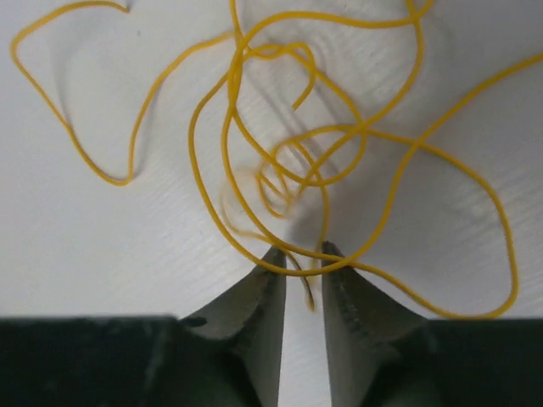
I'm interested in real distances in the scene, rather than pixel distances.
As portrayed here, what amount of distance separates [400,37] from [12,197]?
233mm

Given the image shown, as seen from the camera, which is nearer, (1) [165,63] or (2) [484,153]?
(2) [484,153]

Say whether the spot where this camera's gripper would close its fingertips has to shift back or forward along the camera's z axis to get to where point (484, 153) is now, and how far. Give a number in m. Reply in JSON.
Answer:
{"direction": "back", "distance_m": 0.025}

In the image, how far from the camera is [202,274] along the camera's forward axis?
0.640 feet

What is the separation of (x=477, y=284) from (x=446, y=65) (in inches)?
3.38

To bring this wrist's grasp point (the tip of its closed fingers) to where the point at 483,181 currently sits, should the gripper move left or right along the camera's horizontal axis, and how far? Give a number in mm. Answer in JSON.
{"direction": "right", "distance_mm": 63}

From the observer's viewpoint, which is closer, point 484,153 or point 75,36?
point 484,153

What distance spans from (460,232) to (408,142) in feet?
0.136

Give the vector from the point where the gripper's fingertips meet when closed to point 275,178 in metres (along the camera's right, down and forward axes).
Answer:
(-0.011, -0.030, 0.010)

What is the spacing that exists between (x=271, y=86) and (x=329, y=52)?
0.086ft

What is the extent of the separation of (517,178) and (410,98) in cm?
4.8

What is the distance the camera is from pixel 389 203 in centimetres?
14.2

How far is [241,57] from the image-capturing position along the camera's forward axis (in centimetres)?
14.6

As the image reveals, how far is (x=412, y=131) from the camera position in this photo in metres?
0.131

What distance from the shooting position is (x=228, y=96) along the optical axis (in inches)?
5.97

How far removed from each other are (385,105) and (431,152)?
0.024m

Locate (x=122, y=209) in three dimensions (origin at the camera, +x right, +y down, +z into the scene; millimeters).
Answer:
(-78, 3, 201)

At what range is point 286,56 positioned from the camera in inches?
5.50

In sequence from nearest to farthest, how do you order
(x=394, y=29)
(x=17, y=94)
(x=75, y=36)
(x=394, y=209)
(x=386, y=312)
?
(x=386, y=312), (x=394, y=29), (x=394, y=209), (x=75, y=36), (x=17, y=94)

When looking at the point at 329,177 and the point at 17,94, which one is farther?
the point at 17,94

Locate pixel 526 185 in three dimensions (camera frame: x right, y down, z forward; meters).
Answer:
(0.091, -0.007, 0.121)

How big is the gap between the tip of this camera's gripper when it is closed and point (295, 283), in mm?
32

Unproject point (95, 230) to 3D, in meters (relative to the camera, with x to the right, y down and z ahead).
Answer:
(-0.098, 0.015, 0.214)

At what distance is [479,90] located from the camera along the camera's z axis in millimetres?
117

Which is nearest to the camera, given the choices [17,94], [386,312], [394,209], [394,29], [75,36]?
[386,312]

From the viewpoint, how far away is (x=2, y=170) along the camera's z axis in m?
0.227

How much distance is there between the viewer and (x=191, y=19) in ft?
0.491
